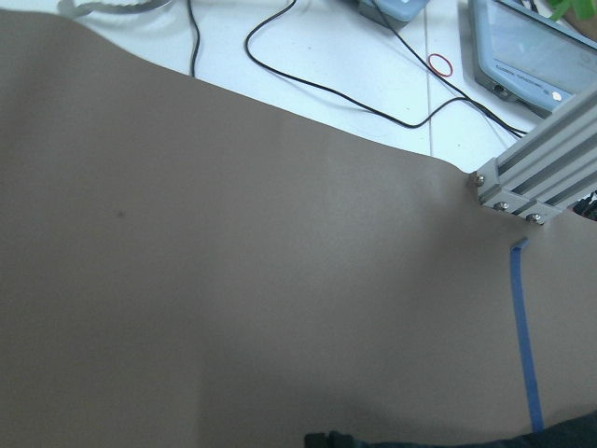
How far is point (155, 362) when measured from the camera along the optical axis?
21.6cm

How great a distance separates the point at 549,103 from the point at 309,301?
54.7 cm

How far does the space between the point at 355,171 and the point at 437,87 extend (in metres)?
0.338

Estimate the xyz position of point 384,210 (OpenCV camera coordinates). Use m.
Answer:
(0.062, -0.012, 0.313)

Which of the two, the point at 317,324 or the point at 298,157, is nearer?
the point at 317,324

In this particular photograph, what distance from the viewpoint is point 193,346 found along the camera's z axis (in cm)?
22.5

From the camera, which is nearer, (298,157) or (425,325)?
(425,325)

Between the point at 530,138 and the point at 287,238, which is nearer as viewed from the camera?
the point at 287,238

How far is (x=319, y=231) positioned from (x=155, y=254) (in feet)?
0.341

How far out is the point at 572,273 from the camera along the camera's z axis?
13.83 inches

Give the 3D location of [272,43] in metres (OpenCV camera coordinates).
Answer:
(-0.031, -0.217, 0.513)

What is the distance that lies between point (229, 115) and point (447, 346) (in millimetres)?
212

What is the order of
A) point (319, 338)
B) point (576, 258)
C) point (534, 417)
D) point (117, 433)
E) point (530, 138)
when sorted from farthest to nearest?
1. point (576, 258)
2. point (530, 138)
3. point (534, 417)
4. point (319, 338)
5. point (117, 433)

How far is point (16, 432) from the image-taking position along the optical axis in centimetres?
18.4

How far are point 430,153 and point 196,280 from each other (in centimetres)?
37.4

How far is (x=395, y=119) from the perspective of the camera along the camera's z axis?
526 mm

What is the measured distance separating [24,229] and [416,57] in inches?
21.29

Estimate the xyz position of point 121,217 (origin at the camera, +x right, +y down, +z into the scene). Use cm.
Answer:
(-10.0, -0.5, 24.4)

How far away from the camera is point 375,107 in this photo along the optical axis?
1.725ft

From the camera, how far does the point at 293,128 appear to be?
318mm

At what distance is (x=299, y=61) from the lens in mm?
516

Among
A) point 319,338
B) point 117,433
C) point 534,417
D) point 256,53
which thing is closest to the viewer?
point 117,433

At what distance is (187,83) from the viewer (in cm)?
30.3
